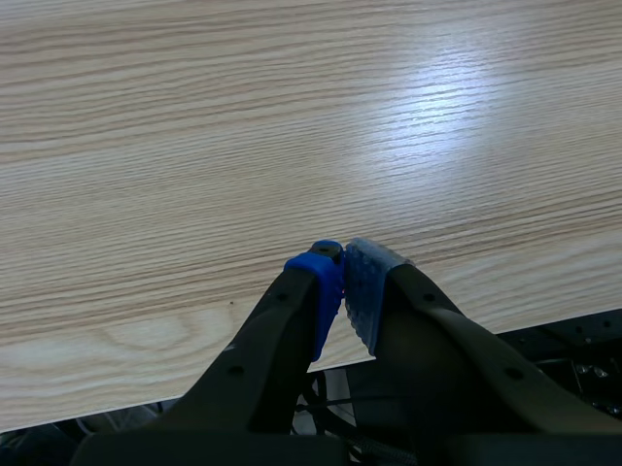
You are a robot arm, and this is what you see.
Distance of the surface at (584, 181) from the lens?
18.4 centimetres.
What is the direct line distance between the surface at (476, 254) and the surface at (592, 20)?
14.7 centimetres.
If I'm looking through this camera, how far away is the surface at (601, 260)?
17.7 centimetres.
Based on this photo, what's the distance between the surface at (584, 181) and the surface at (177, 42)?
21.8 centimetres.
